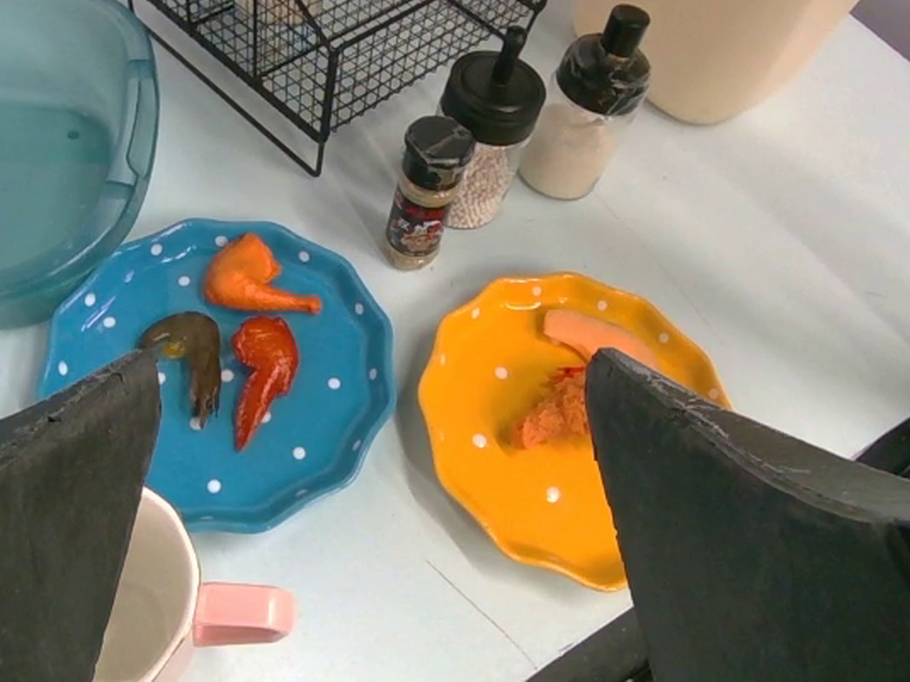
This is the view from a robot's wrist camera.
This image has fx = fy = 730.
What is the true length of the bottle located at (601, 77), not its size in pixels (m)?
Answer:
Probably 0.146 metres.
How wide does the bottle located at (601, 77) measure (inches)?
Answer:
roughly 2.3 inches
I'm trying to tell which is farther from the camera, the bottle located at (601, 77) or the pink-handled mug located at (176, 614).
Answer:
Farther: the bottle
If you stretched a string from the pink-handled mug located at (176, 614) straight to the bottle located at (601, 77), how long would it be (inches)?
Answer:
They're about 15.4 inches apart.
